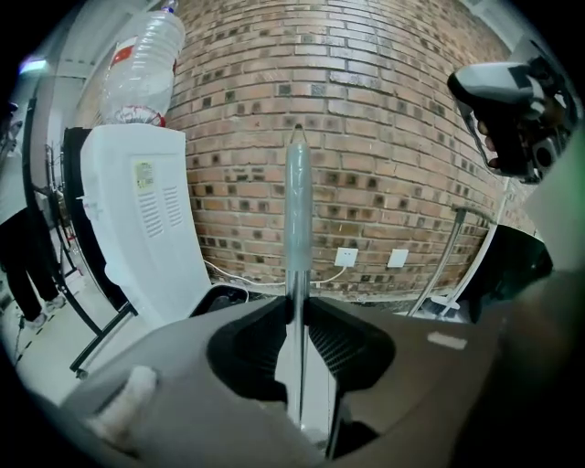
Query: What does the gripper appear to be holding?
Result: It appears to be holding a long, slender, upright object with a pointed tip.
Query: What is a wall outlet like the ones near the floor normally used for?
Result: Supplying electrical power
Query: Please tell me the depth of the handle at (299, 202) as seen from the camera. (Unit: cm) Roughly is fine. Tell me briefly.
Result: 9 cm from the camera.
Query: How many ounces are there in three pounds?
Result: There are 48 ounces in three pounds.
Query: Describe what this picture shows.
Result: A gripper with black fingers holds a slender pointed object upright in front of a brick wall, with a large clear plastic bottle on top of a white appliance-like unit to the left.
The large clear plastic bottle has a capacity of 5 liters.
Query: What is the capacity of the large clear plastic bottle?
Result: Its capacity is 5 liters.
